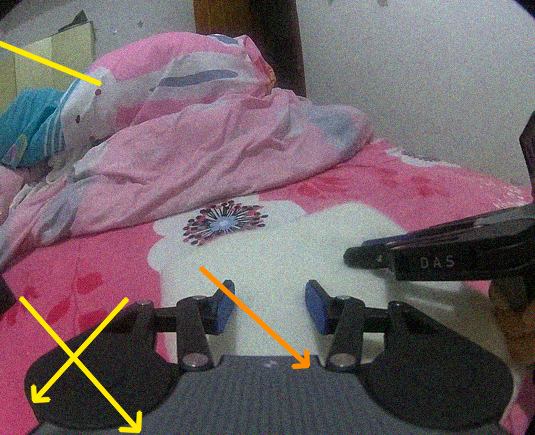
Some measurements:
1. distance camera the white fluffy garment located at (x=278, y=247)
The camera is 19.8 cm from the white fluffy garment located at (x=278, y=247).
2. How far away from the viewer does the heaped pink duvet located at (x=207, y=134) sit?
I'd say 47.0 cm.
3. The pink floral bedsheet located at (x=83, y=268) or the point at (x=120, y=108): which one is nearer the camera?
The pink floral bedsheet located at (x=83, y=268), I think.
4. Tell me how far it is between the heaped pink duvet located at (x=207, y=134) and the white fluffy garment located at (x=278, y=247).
About 36.9 cm.
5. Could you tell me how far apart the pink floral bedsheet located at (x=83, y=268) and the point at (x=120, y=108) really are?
Estimated: 45.5 cm.
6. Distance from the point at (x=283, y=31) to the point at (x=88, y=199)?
Somewhere around 213.2 cm.
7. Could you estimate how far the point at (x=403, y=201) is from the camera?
I'd say 36.0 cm.
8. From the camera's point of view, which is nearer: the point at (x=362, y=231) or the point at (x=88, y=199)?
The point at (x=362, y=231) is nearer.
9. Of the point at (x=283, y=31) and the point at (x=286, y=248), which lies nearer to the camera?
The point at (x=286, y=248) is closer to the camera.
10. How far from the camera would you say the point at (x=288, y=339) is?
The depth is 12.6 cm.
